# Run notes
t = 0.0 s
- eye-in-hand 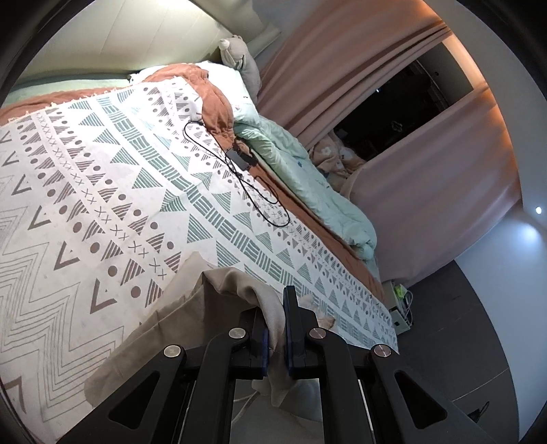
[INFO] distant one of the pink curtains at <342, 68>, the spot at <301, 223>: pink curtains at <342, 68>
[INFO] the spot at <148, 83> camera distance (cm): 45
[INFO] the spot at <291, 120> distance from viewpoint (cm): 136
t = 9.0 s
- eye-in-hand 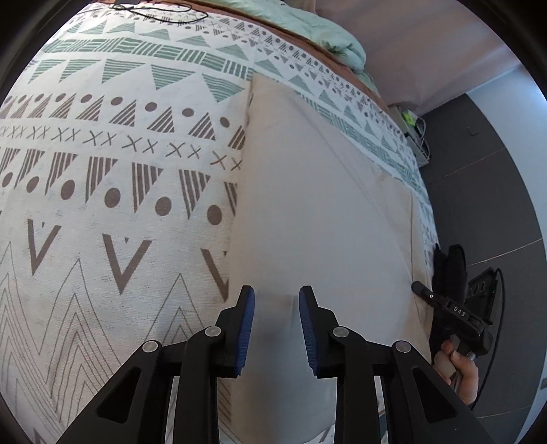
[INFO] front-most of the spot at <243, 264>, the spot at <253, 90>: spot at <243, 264>
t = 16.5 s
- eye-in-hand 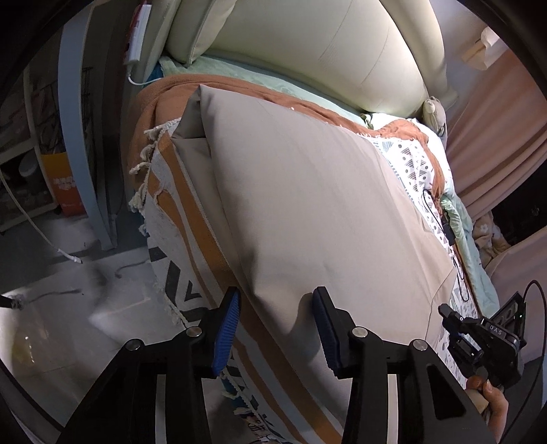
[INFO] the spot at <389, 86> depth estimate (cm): 56
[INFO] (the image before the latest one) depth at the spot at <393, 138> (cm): 61
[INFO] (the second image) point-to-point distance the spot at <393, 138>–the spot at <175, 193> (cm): 75
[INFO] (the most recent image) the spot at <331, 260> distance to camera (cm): 13
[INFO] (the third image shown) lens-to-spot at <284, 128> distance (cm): 17
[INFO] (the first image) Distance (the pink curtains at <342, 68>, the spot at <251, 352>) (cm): 165
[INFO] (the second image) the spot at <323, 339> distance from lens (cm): 7
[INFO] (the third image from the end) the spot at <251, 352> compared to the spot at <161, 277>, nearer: spot at <251, 352>
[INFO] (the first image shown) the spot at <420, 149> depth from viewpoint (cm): 120
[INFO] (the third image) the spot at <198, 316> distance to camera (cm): 20
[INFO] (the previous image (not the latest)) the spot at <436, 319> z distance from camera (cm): 28
